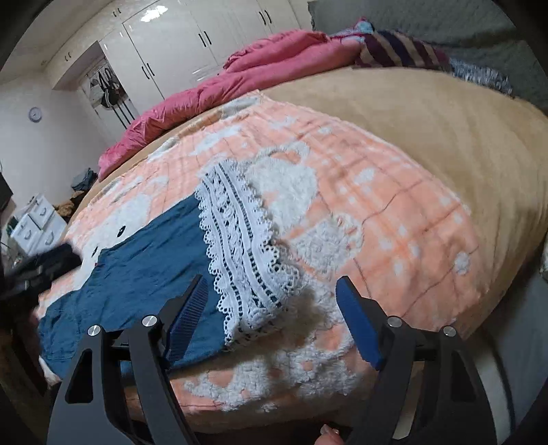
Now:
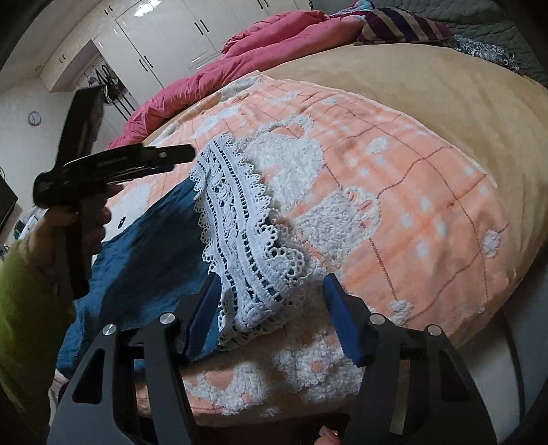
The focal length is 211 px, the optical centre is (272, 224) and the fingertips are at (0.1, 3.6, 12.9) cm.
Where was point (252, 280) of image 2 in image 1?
[258, 290]
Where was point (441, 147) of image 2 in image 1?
[422, 179]
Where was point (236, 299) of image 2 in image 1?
[241, 306]
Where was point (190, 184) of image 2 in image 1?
[194, 202]
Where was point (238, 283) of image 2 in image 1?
[243, 292]
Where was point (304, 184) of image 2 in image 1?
[300, 210]
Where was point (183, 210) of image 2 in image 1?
[188, 226]
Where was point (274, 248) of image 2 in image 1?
[276, 265]
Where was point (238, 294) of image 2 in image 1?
[243, 302]
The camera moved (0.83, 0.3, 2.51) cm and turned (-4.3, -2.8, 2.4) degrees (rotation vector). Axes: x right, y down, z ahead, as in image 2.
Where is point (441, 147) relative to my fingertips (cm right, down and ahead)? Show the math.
Same point in image 1: (422, 179)
Lens distortion: too large to triangulate
Estimated depth ≈ 12.8 cm
Right of the camera ≈ 14.6 cm
Down from the camera ≈ -6.7 cm
From the fingertips = (right, down, depth) − fingertips = (14.6, -6.7, 12.8) − (0.1, 3.6, 12.9) = (14.5, -10.3, -0.1) cm
Would closing now pinch that exact spot? no
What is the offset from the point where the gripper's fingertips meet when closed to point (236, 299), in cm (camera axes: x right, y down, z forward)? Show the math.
Same point in image 1: (241, 306)
Lens distortion: small
Corrected for the turn = (241, 306) rotated by (4.3, 2.8, -2.4) degrees = (255, 289)
Shift in x = 255 − 236 = 19 px
Pixels from centre = 255 − 272 = -17 px
Depth = (focal length × move right − pixels from centre × move ahead) ÷ shift = (211 × 0.83 − (-17) × 2.51) ÷ 19 = (175.13 − (-42.67)) ÷ 19 = 217.8 ÷ 19 = 11.5 cm
Right of the camera ≈ -2.0 cm
Down from the camera ≈ 4.3 cm
From the fingertips = (right, down, depth) − fingertips = (-2.0, 4.3, 11.5) − (0.1, 3.6, 12.9) = (-2.1, 0.7, -1.4) cm
Would closing now pinch that exact spot? maybe
